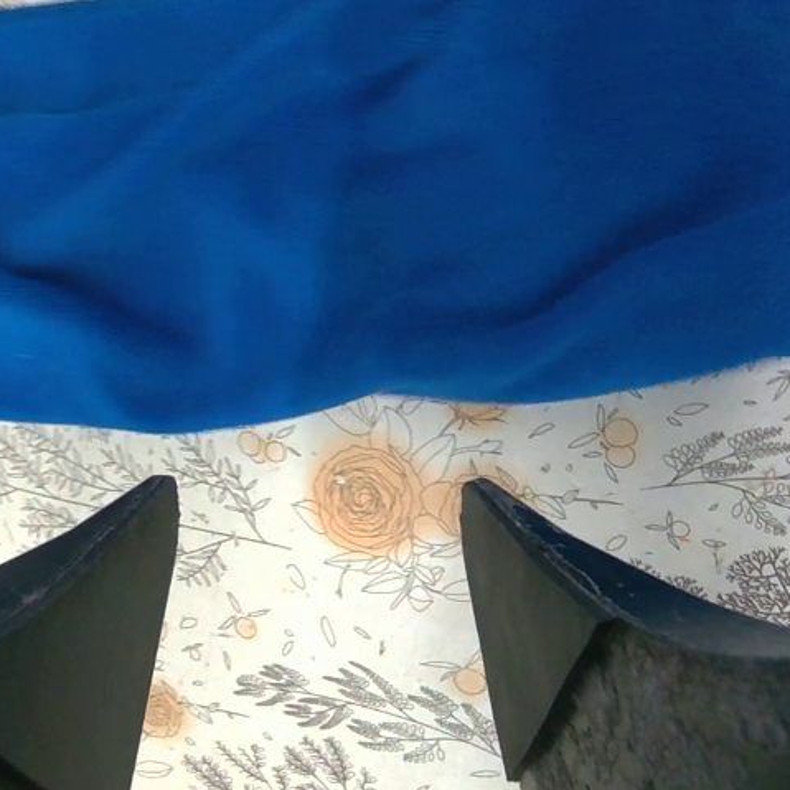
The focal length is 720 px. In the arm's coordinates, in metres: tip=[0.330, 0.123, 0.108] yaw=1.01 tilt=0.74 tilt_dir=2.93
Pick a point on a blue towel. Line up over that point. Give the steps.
Blue towel: pixel (152, 215)
Where the gripper would land: (411, 400)
Error right in the image ≈ -0.087 m
Error up in the image ≈ 0.063 m
Image right, in the arm's axes = (cos(yaw), sin(yaw)) = (cos(1.01), sin(1.01)) = (0.532, 0.847)
Image up, in the arm's axes = (-sin(yaw), cos(yaw)) = (-0.847, 0.532)
Move = error right × image right + error up × image up = -0.087 × (0.532, 0.847) + 0.063 × (-0.847, 0.532) = (-0.100, -0.040) m
Goal = tip + move = (0.330, 0.123) + (-0.100, -0.040) = (0.230, 0.083) m
Length of the move = √((-0.100)² + (-0.040)²) = 0.108 m
Lined up to begin with (within 0.02 m)? 0.108 ≥ 0.02, so no
